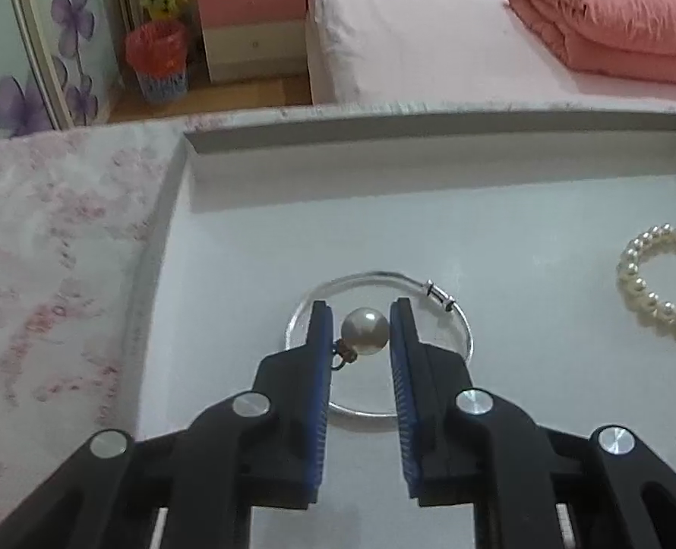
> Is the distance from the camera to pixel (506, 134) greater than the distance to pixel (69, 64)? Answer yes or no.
No.
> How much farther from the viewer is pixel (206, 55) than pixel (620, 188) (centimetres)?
146.7
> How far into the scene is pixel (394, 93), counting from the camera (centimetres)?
90.6
